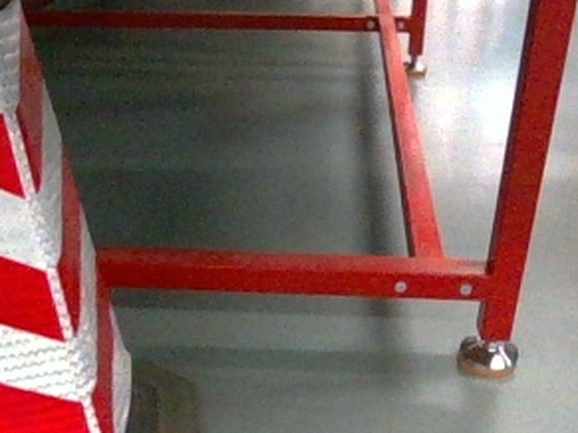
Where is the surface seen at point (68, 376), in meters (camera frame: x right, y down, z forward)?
(-0.197, 0.142, 0.697)

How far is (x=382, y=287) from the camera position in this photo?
1.017 m

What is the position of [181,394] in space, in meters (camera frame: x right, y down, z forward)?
(-0.133, 0.219, 0.965)

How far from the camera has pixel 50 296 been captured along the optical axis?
67.6 cm

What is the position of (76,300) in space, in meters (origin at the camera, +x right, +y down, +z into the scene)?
(-0.194, 0.077, 0.721)

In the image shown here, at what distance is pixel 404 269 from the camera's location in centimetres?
102.1

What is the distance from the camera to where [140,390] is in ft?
3.011

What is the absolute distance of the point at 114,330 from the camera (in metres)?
0.850

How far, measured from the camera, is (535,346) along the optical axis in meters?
1.119

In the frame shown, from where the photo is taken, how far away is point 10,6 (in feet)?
2.118

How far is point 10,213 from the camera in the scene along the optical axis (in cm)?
64.9

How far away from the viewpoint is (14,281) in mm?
665
